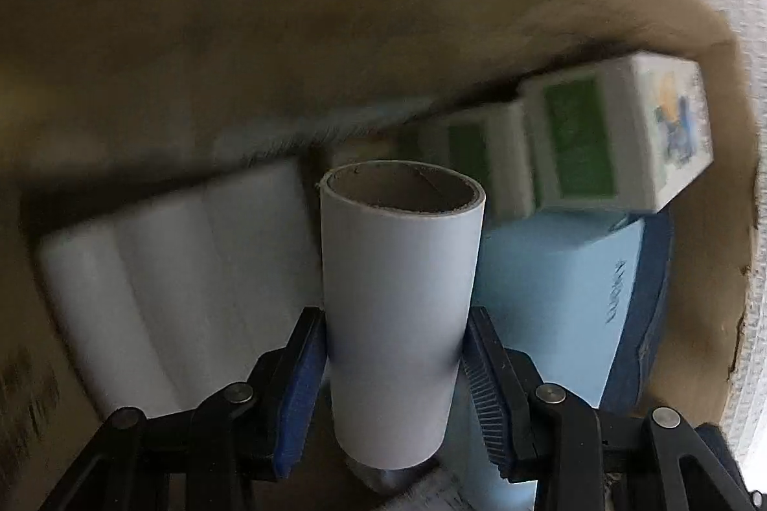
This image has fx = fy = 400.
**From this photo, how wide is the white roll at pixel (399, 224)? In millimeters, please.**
37mm

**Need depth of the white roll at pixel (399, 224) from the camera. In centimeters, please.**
8.3cm

